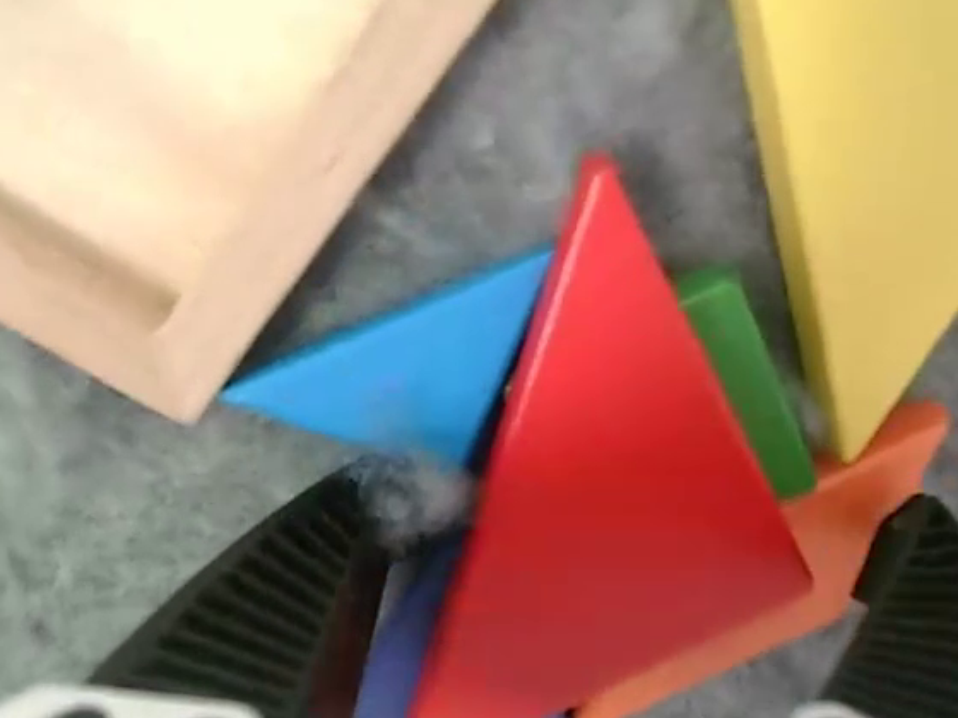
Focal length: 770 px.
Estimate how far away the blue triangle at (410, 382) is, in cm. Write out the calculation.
True span ≈ 2.3 cm
Endpoints: (382, 316), (448, 468)
Span in the image = √((448 - 382)² + (468 - 316)²) = 166 px
Depth = focal length × true span / span in the image = 770 × 2.3 / 166 = 10.7 cm
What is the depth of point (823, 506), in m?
0.113
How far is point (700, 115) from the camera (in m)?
0.103
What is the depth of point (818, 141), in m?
0.097
